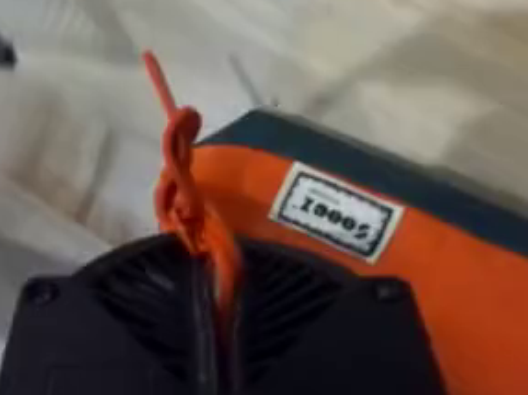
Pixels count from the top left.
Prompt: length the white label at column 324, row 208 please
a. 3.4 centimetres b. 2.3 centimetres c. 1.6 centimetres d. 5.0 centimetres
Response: a

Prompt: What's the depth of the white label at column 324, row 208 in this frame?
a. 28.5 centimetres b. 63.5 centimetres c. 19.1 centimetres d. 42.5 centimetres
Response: c

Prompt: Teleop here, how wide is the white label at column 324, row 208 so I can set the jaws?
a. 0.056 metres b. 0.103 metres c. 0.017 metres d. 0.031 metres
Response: c

